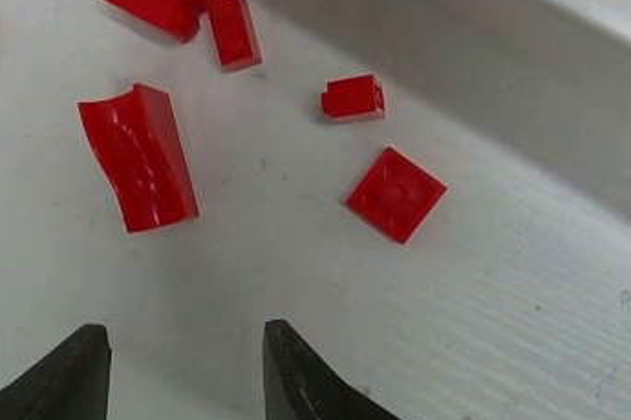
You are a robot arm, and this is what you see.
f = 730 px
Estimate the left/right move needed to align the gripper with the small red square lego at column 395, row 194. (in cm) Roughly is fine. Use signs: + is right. 5
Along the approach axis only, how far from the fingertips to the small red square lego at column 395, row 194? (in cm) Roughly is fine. 3
